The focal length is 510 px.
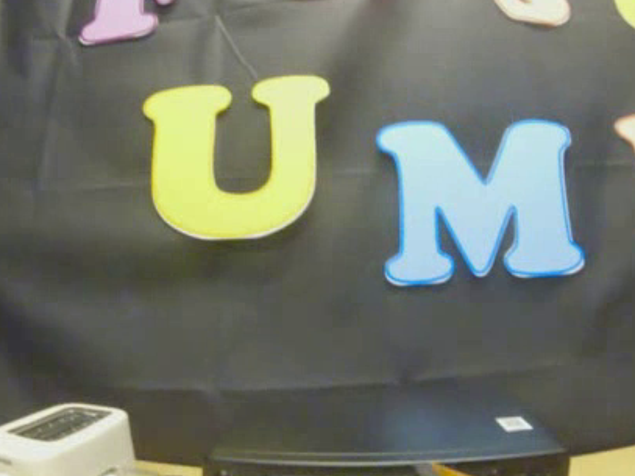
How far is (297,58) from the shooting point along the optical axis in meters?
0.93

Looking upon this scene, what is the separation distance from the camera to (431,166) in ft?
2.88

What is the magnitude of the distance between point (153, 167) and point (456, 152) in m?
0.56

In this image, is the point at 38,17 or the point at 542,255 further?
the point at 38,17

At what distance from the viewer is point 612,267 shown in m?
0.82

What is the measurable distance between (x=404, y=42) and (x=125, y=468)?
0.99 meters

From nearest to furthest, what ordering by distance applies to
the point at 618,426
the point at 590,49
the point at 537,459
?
the point at 537,459, the point at 618,426, the point at 590,49

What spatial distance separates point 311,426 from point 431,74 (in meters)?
0.76

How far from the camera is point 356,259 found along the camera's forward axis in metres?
0.85

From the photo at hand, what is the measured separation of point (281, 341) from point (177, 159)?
41.9cm

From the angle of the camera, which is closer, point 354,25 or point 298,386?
point 298,386

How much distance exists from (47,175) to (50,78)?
266 millimetres

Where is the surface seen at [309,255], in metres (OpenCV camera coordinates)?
(-0.013, 0.033, 0.858)

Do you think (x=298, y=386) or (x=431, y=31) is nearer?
(x=298, y=386)

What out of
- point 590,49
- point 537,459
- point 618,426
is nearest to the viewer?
point 537,459

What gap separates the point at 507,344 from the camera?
811 millimetres

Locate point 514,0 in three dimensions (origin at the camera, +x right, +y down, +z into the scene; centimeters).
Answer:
(44.7, -60.0, 94.1)

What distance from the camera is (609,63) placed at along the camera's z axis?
911mm

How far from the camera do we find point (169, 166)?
0.89m

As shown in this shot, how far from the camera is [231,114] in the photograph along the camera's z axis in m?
0.91

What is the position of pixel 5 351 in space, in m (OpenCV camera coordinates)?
(-0.620, 0.257, 0.834)

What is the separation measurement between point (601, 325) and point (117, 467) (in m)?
0.85

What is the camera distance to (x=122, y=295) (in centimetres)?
85.2
